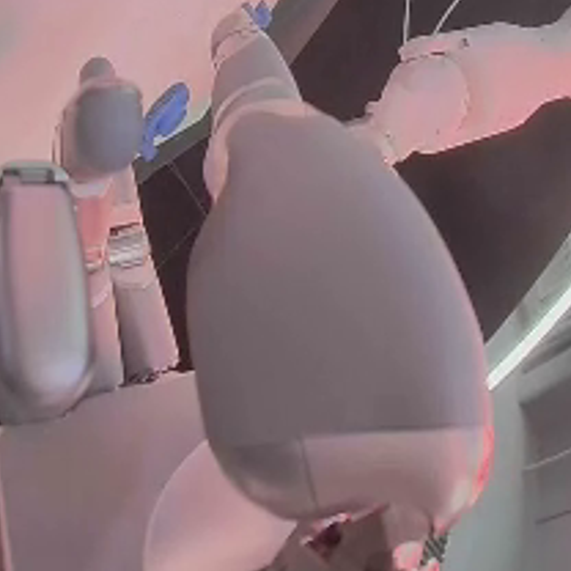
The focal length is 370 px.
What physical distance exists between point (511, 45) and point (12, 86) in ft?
1.641

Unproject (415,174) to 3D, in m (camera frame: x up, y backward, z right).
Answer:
(0.235, -1.039, 0.381)

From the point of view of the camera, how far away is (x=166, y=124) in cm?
33.5

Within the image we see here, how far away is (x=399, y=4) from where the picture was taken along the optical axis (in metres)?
0.668

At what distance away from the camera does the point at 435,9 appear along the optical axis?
67.1cm

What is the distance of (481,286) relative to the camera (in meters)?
1.135

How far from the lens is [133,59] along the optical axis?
22.0cm

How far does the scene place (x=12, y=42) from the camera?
119mm

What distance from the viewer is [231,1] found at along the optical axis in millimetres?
268

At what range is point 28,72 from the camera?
5.66 inches

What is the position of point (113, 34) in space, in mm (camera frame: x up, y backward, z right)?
(118, -180, -99)

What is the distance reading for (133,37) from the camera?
20.0 cm

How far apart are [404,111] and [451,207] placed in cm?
72.8

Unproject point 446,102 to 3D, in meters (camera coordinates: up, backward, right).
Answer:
(0.155, -0.398, 0.194)
